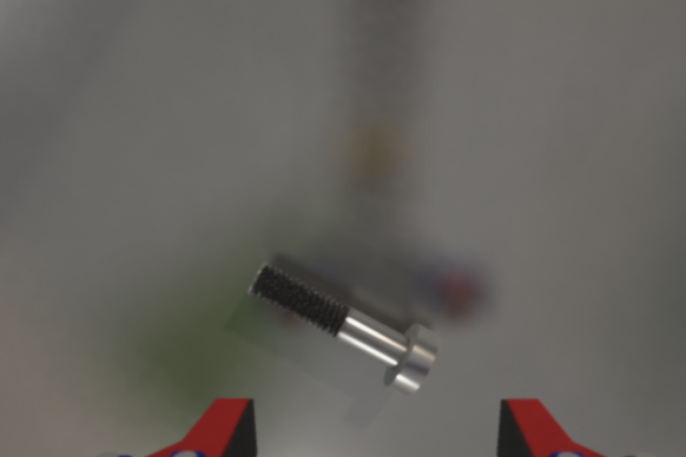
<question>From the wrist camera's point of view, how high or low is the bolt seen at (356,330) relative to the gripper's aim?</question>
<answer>0.013 metres up.</answer>
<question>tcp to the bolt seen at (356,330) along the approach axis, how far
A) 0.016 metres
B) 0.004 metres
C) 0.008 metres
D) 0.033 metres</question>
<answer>D</answer>
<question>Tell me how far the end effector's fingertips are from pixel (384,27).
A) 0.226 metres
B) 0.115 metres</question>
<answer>B</answer>
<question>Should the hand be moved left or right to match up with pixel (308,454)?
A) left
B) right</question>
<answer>A</answer>
